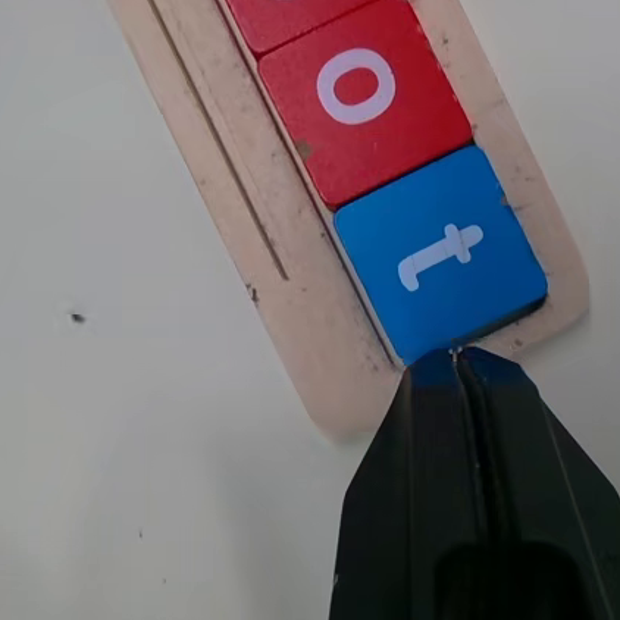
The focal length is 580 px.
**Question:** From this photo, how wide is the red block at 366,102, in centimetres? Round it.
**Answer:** Probably around 3 centimetres.

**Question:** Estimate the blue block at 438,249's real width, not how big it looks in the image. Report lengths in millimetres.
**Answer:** Something like 31 millimetres.

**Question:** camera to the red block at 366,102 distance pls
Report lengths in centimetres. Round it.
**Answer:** About 11 centimetres from the camera.

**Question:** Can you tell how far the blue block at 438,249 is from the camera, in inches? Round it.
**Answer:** The camera is 4 inches from the blue block at 438,249.

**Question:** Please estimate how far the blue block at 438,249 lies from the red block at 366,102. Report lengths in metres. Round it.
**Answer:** About 0.03 metres.

